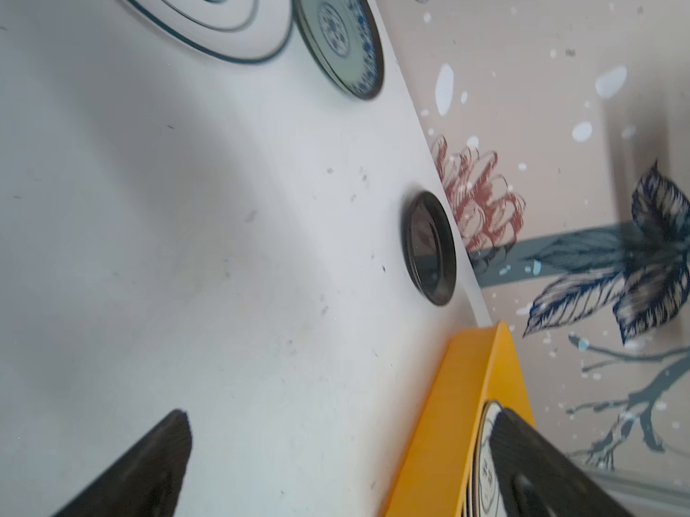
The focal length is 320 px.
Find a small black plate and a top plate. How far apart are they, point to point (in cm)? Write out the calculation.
Small black plate: at (429, 248), depth ≈ 45.2 cm
Top plate: at (224, 10), depth ≈ 23.0 cm
Offset across the image ≈ 27.0 cm
Depth offset = 45.2 − 23.0 = 22.2 cm
Straight-line distance = √(offset across the image² + depth offset²) = √(27.0² + 22.2²) = 35.0 cm
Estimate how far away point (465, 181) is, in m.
0.55
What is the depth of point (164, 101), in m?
0.19
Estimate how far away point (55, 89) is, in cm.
14.7
